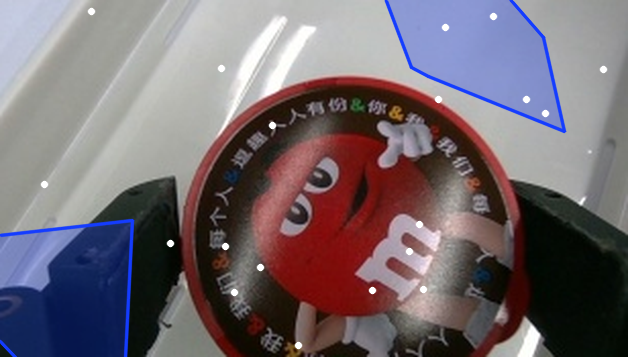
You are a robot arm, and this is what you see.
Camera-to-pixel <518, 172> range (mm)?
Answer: around 168 millimetres
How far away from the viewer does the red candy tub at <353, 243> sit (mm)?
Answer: around 73 millimetres
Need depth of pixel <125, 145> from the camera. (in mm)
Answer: around 173 millimetres
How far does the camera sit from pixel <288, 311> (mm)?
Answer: around 70 millimetres
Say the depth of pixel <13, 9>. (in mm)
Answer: around 199 millimetres
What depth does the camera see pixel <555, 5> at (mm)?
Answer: around 188 millimetres
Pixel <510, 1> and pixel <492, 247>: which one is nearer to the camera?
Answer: pixel <492, 247>
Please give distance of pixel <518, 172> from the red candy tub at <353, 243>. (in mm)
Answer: around 119 millimetres
